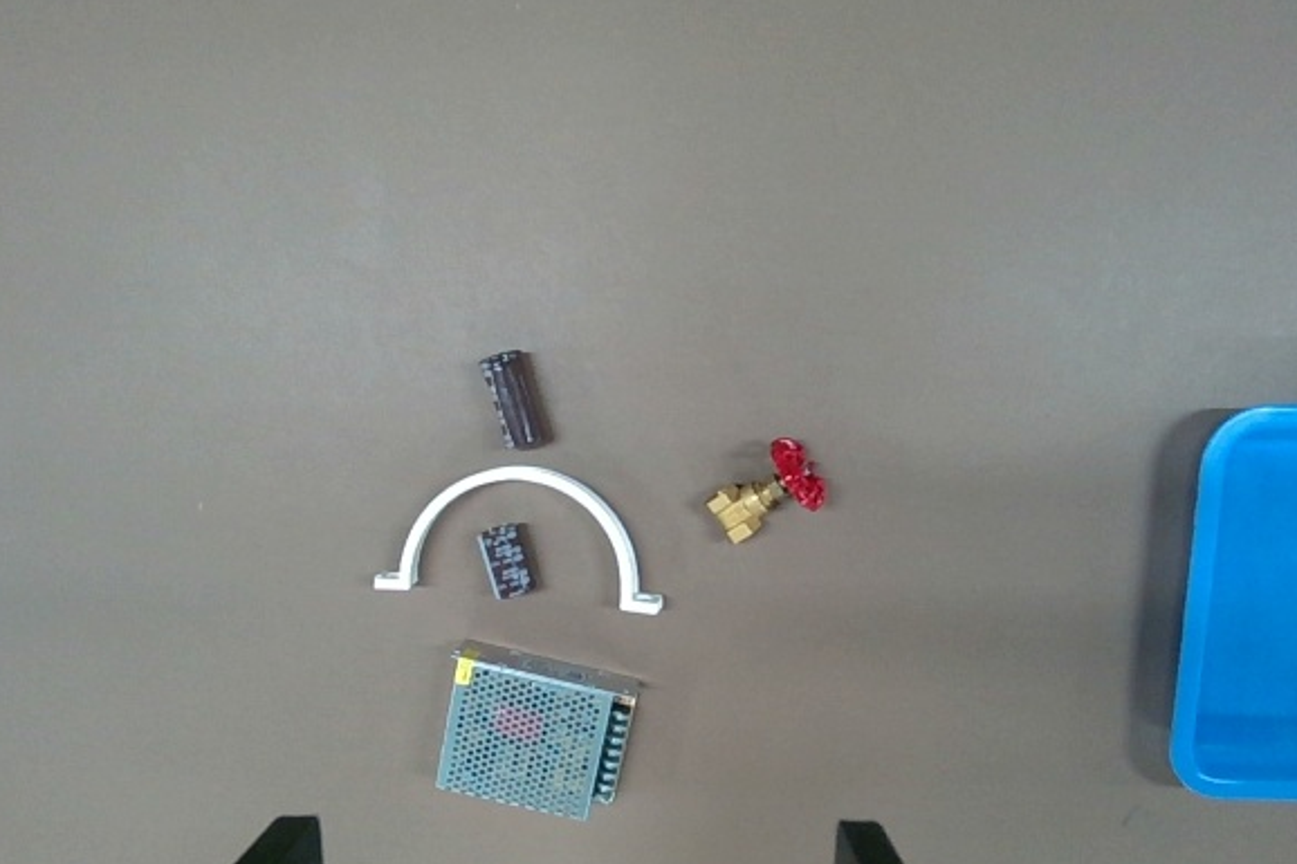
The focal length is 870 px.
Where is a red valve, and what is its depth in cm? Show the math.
Location: (797, 474)
Edge pixels: (777, 438), (818, 508)
Apparent span = √((818 − 777)² + (508 − 438)²) = 81 px
Real span ≈ 5.2 cm
Depth = focal length × real span / apparent span = 870 × 5.2 / 81 = 55.9 cm
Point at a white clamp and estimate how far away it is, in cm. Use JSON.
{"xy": [638, 602], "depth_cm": 59.4}
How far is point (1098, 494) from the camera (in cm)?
58.3
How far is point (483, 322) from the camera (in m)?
0.589
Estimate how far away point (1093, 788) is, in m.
0.621
